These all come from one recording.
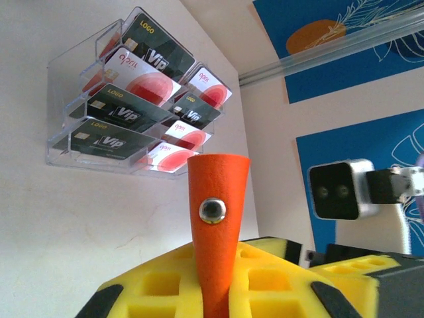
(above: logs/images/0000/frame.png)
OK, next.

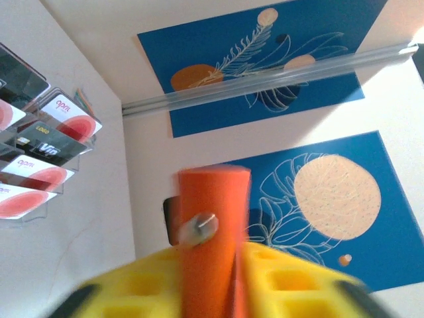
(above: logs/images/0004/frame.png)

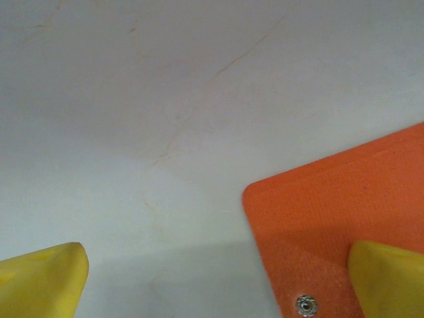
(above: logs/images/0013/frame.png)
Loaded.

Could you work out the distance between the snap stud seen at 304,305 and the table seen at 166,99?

roughly 10.3 cm

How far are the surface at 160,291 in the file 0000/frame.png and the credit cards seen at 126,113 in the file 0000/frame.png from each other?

roughly 21.7 cm

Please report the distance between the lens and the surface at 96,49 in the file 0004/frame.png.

roughly 59.9 cm

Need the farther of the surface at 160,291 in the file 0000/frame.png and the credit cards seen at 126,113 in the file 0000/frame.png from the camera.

the credit cards seen at 126,113 in the file 0000/frame.png

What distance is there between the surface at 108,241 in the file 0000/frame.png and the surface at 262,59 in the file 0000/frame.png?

roughly 70.7 cm

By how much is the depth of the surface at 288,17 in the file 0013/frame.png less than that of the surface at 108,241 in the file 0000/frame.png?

17.0 cm

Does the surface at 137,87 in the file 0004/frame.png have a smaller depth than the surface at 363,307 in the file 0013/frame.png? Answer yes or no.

no

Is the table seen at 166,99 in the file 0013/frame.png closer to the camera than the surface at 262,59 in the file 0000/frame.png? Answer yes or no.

yes

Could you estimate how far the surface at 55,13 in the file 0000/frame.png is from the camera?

roughly 26.8 cm

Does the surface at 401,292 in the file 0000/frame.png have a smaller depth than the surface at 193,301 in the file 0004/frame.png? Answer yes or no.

no

